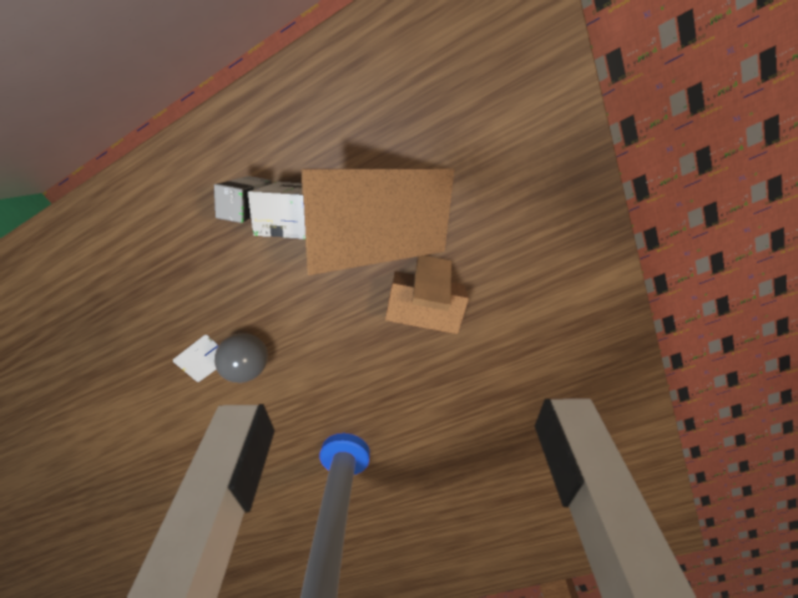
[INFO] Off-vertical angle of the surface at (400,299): 90 deg
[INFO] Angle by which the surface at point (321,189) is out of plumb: 52 deg
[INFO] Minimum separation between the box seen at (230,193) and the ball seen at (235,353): 18.5cm
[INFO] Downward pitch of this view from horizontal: 65 deg
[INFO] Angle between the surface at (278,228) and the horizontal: 0 deg
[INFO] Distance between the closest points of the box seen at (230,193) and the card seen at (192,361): 22.9cm
